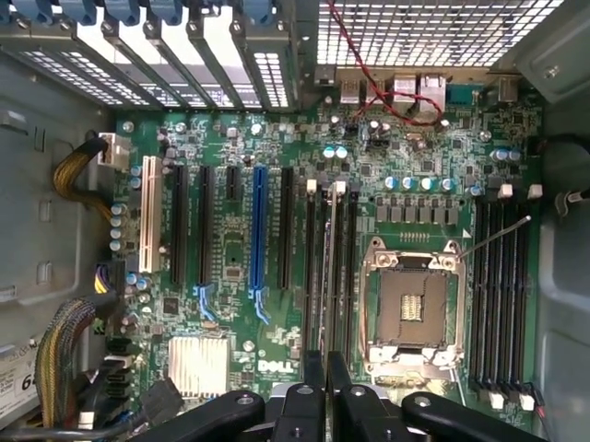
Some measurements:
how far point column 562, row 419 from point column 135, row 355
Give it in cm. ~30.6 cm.
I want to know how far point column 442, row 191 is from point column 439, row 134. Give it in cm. ~4.3 cm.
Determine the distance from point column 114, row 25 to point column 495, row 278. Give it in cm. ~28.3 cm.
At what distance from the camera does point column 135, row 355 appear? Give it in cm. ~28.1 cm.
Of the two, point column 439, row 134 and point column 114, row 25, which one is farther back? Point column 439, row 134.
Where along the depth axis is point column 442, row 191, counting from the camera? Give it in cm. ~26.9 cm.
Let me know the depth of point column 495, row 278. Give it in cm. ~26.3 cm.
